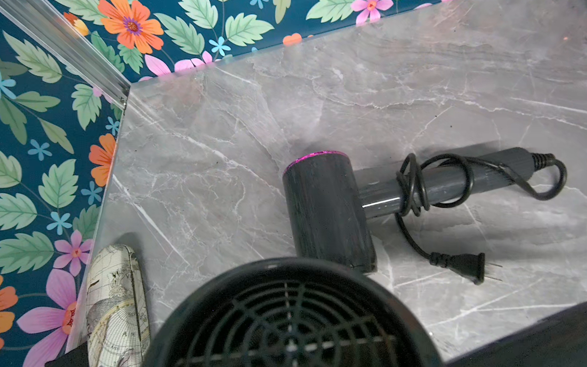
Behind the point at (120,355), at a greater camera distance, sits the point at (146,196), by 4.5 inches.
From the viewpoint of this photo, the point at (203,132) is 15.0 inches away.
The camera's distance to the point at (159,137) comes out to 15.8 inches.
Along the camera's viewing axis, the point at (307,42) is 15.9 inches out.
